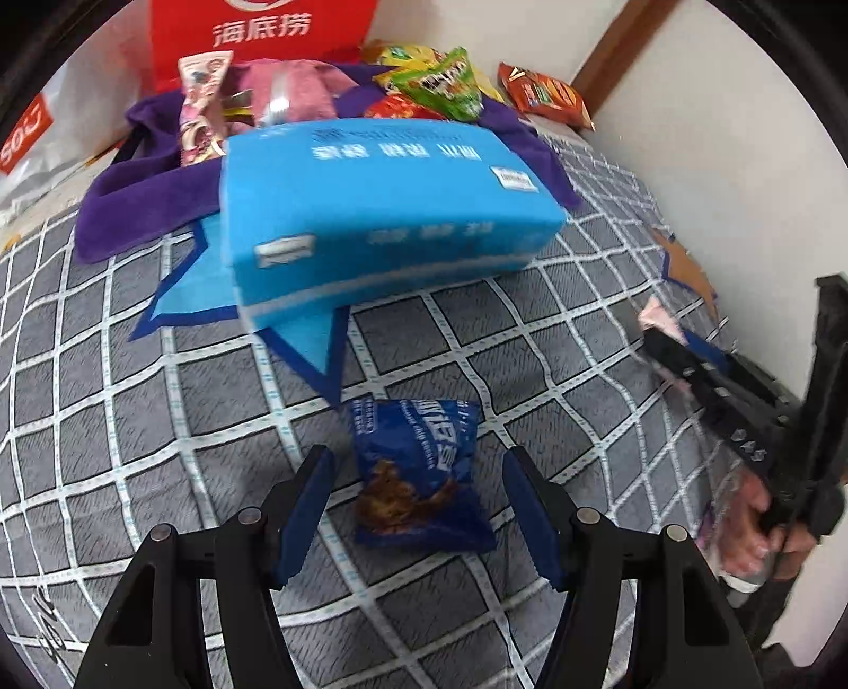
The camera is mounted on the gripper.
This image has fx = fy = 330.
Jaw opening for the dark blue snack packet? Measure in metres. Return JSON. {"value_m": 0.041}
